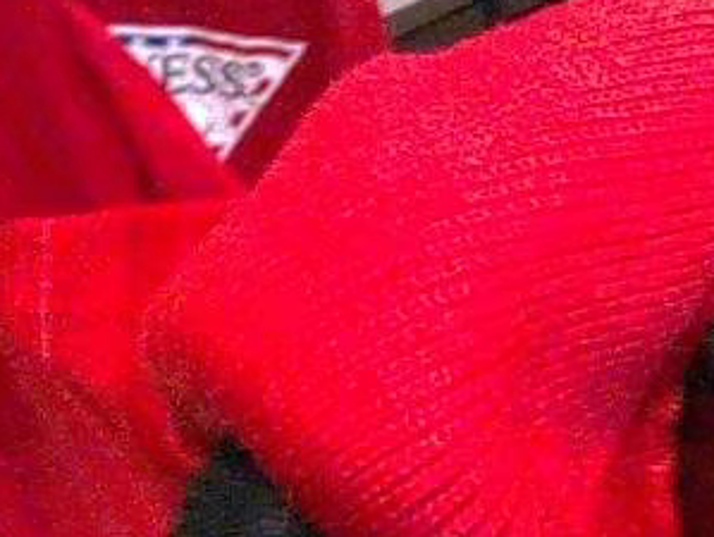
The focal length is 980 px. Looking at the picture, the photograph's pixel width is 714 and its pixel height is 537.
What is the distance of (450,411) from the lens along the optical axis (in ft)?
0.20

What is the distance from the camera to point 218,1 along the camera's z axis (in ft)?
2.53

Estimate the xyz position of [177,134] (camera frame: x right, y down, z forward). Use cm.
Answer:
(-12.6, -9.6, 70.8)

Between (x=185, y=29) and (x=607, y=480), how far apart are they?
0.75 metres

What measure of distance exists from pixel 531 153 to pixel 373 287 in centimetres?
1.6

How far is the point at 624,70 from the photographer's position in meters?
0.07

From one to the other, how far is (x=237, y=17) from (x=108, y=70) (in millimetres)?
145

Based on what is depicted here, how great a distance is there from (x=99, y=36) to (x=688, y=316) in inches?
25.14

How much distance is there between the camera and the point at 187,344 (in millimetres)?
69

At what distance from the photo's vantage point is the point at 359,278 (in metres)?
0.07

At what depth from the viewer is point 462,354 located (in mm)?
63

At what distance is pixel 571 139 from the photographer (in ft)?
0.23

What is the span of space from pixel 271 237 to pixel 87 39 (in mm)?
634

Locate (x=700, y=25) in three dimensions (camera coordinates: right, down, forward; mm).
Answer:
(28, -20, 77)

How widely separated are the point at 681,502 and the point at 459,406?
27 mm

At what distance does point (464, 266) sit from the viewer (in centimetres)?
6.5

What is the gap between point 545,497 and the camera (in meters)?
0.07

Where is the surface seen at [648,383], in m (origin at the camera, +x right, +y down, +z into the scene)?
(0.024, 0.009, 0.077)
